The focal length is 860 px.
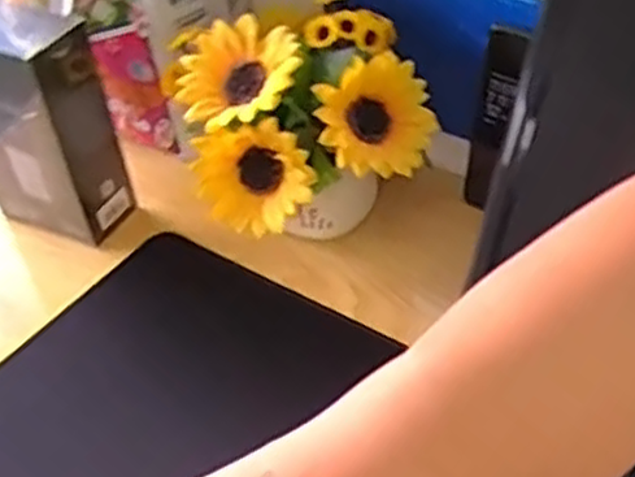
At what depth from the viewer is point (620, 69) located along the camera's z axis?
54.5cm

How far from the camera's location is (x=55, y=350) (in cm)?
67.8

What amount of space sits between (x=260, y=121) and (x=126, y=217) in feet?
0.656

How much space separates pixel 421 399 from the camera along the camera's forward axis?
8.57 inches

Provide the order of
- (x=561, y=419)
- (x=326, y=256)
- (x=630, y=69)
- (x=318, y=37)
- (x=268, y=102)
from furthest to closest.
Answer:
1. (x=326, y=256)
2. (x=318, y=37)
3. (x=268, y=102)
4. (x=630, y=69)
5. (x=561, y=419)

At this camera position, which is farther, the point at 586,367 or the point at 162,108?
the point at 162,108

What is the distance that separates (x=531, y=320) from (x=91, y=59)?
563 millimetres

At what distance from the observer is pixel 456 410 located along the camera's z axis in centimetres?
21.7

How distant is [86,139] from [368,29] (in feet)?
0.954

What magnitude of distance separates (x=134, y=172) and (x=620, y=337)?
606 mm

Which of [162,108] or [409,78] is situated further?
[162,108]

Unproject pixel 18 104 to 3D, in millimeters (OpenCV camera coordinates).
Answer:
(-222, -99, 680)

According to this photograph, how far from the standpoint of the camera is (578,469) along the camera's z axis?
24.0cm

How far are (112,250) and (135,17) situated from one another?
19.1 centimetres

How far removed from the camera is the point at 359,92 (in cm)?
63.6

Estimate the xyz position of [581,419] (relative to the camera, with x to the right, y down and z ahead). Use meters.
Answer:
(0.074, 0.051, 0.234)

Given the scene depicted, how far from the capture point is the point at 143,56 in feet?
2.475

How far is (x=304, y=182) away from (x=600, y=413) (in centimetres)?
42.5

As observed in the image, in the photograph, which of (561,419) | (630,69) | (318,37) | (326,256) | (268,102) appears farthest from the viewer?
(326,256)

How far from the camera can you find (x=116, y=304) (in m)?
0.710

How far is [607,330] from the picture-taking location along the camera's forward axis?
0.753 ft

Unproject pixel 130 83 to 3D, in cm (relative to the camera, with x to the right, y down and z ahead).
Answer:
(-16.0, -13.3, 77.7)
